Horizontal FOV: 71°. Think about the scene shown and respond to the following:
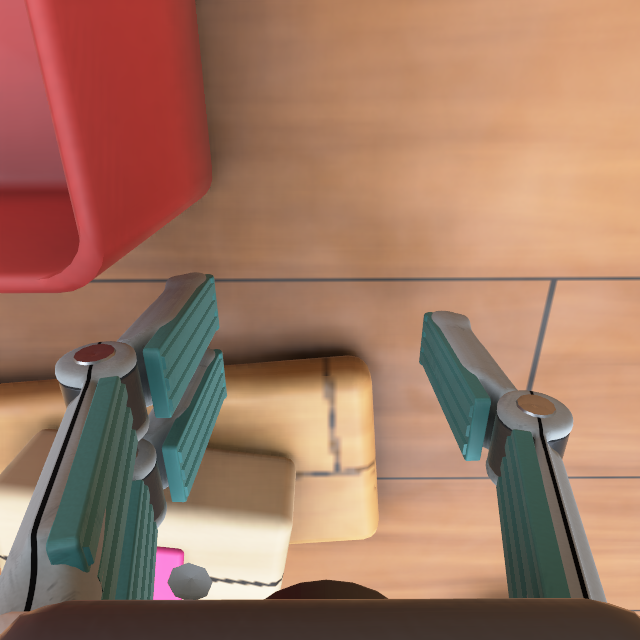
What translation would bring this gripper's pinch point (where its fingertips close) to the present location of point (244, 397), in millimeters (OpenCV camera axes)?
(-29, 16, 37)

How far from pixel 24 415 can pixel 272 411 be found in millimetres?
95

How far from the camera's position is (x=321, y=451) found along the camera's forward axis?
17.9 centimetres

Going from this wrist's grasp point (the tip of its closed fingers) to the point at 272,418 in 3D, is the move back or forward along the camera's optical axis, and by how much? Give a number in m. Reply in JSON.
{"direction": "forward", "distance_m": 0.040}

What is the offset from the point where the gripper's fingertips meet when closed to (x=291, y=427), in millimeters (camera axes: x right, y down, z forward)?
(-11, 29, 42)

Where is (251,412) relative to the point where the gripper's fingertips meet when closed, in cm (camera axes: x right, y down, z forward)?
(-2.6, 2.3, 3.9)

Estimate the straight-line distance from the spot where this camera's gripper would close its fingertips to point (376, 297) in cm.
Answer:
5.2

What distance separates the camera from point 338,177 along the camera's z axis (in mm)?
156

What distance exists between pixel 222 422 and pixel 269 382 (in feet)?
0.08

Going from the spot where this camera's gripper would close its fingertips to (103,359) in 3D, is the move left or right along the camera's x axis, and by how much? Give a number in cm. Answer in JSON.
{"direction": "left", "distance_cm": 4.3}

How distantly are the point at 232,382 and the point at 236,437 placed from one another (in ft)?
0.07

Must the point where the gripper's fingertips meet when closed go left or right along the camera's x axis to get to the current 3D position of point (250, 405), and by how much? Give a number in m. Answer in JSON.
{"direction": "left", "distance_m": 0.027}

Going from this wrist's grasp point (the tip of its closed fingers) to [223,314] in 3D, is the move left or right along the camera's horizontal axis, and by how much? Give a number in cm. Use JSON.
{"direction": "left", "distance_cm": 3.8}

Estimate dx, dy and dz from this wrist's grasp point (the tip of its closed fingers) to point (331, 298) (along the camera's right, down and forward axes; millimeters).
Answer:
(4, -21, 43)

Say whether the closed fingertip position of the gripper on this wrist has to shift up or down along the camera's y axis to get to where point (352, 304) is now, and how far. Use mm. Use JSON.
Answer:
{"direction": "up", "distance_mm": 19}

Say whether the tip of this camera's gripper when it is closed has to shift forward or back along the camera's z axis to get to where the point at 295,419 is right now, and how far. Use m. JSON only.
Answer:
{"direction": "forward", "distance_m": 0.040}

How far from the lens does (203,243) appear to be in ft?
0.54

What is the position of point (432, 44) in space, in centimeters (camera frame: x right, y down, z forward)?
(3.5, -8.5, 13.9)

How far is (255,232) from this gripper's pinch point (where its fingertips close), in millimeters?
59

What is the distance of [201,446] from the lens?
0.409ft
